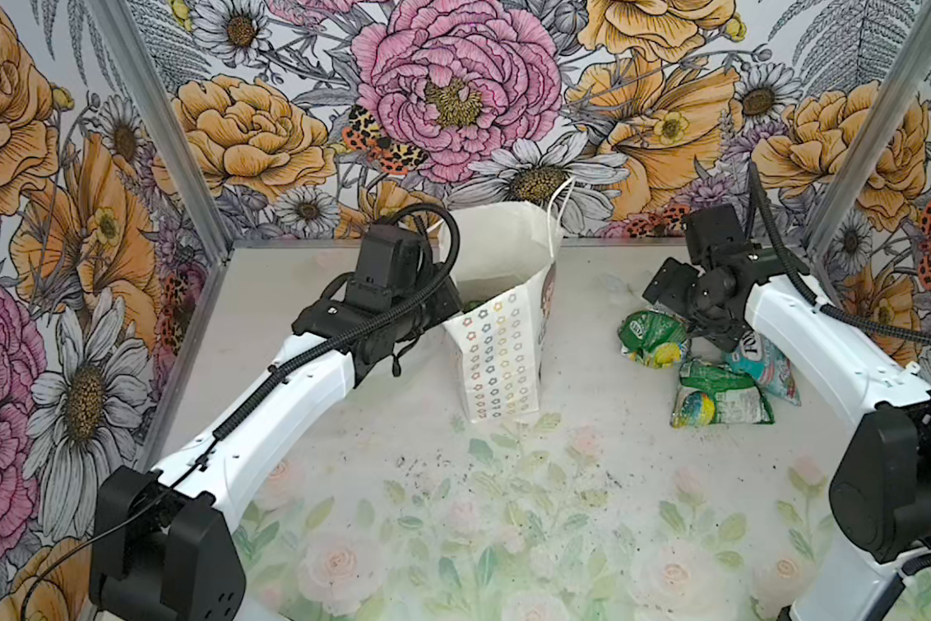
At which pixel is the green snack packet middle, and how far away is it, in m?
(738, 400), 0.955 m
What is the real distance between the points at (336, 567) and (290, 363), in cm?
44.2
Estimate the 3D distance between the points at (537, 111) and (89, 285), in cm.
72.9
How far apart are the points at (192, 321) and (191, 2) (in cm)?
55.9
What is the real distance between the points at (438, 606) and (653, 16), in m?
0.891
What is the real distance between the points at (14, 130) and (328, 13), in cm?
43.5
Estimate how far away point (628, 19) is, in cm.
93.8
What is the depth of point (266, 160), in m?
1.131
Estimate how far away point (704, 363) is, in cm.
98.8
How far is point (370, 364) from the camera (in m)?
0.613
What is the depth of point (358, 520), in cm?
89.3
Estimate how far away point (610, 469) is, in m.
0.939
